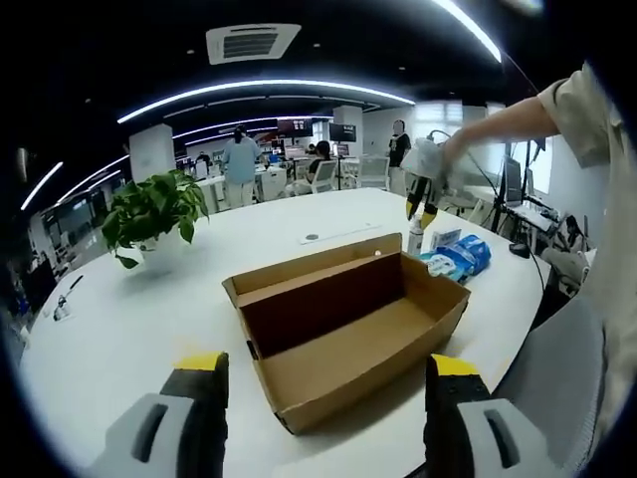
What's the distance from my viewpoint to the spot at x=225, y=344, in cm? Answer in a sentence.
Relative to the camera, the spot at x=225, y=344 sits at a depth of 29.8 centimetres.
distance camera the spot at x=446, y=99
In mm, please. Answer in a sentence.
The distance between the lens and the spot at x=446, y=99 is 3156 millimetres.
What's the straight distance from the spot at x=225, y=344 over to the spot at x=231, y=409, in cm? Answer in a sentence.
Taking depth into account, the spot at x=225, y=344 and the spot at x=231, y=409 are 12.1 centimetres apart.
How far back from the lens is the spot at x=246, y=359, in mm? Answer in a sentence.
Along the camera's viewing axis, the spot at x=246, y=359 is 275 millimetres out.
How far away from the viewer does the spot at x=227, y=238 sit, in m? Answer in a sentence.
The depth of the spot at x=227, y=238 is 0.674 metres.
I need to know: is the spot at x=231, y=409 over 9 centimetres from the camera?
Yes.
